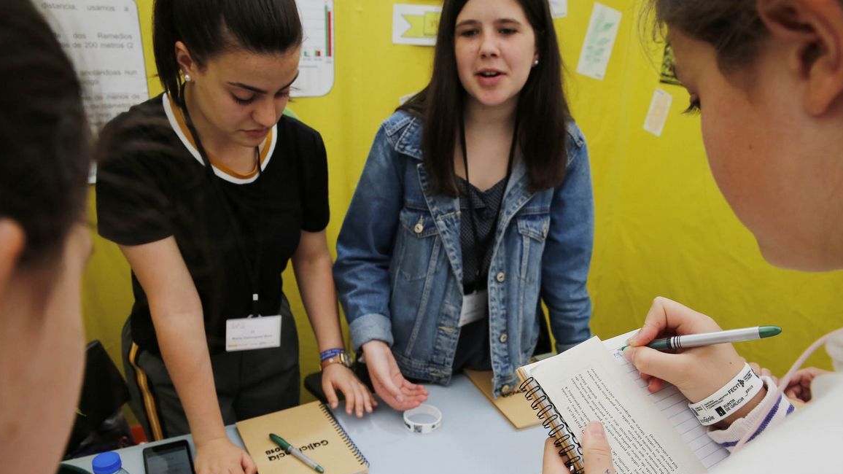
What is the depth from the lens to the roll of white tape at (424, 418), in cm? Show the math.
Edge pixels: (402, 418), (442, 418)
Real span parallel to the image plane ≈ 8.4 cm
Apparent span = 442 − 402 = 40 px
Focal length ≈ 570 px
Depth = focal length × real span / apparent span = 570 × 8.4 / 40 = 119.7 cm
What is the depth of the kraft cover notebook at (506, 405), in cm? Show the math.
Edge pixels: (480, 371), (534, 427)
Real span parallel to the image plane ≈ 17.2 cm
Apparent span = √((534 − 480)² + (427 − 371)²) = 78 px
Depth = focal length × real span / apparent span = 570 × 17.2 / 78 = 125.7 cm
